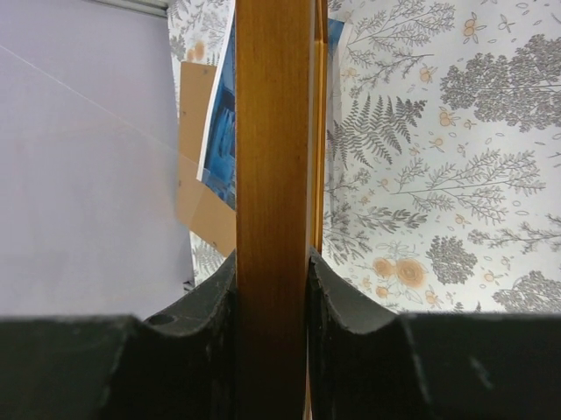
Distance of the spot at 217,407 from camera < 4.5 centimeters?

No

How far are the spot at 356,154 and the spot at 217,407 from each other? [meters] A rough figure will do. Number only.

0.46

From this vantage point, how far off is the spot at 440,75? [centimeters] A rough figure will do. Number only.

40

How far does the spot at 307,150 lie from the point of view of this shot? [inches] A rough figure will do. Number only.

3

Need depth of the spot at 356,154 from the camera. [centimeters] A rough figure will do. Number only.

50

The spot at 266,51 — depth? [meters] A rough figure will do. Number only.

0.09

